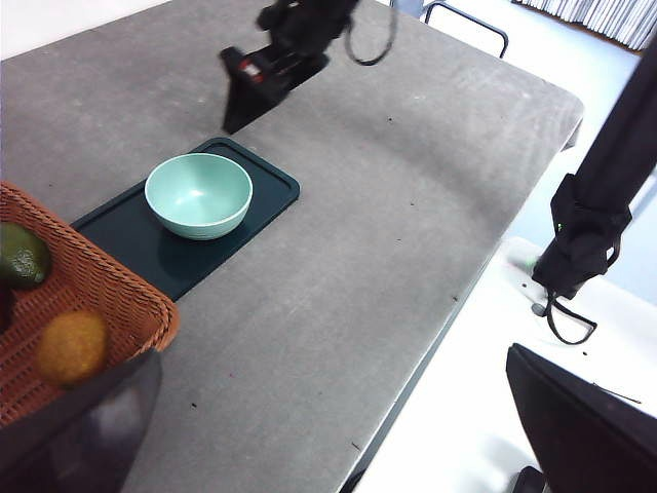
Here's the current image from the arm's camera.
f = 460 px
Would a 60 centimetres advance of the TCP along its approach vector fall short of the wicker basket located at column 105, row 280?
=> no
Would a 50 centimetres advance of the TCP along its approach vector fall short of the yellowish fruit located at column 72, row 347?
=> no
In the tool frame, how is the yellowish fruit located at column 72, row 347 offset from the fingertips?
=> left: 23.2 centimetres; down: 15.5 centimetres; forward: 24.9 centimetres
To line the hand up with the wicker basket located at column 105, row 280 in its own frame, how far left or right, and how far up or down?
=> left: 23.1 centimetres; down: 12.3 centimetres
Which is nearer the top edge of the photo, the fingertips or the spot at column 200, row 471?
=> the fingertips
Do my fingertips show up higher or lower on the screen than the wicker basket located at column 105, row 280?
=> lower
